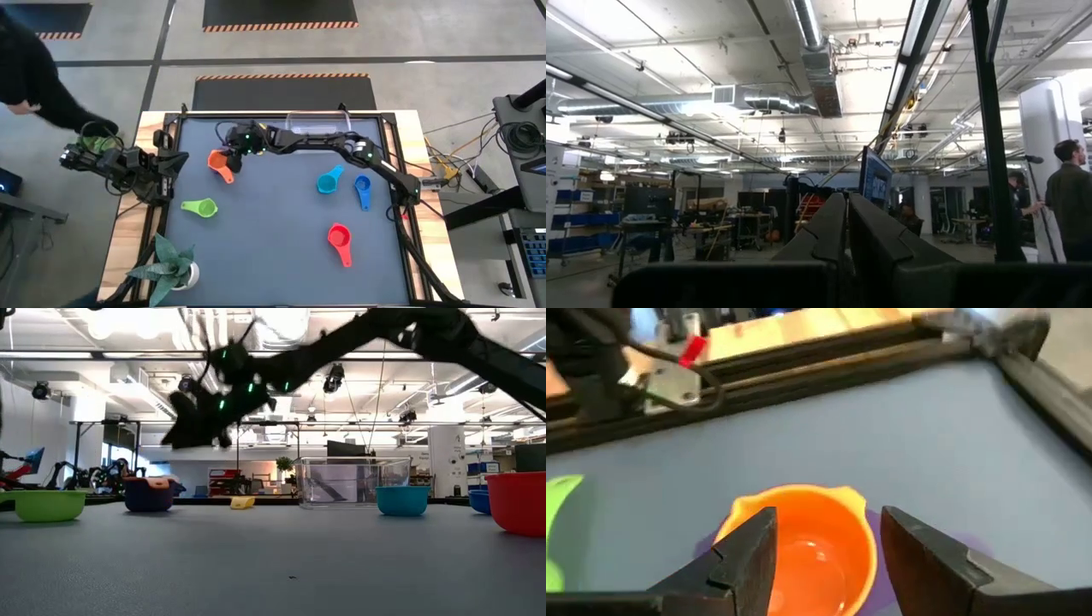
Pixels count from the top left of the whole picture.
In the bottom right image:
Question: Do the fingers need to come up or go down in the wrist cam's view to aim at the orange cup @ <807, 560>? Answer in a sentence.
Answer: It's down.

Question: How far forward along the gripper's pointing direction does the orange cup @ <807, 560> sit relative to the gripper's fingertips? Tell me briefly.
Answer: 65 millimeters ahead.

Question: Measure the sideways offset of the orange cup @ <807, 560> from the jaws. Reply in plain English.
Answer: 9 millimeters to the left to line up with the orange cup @ <807, 560>.

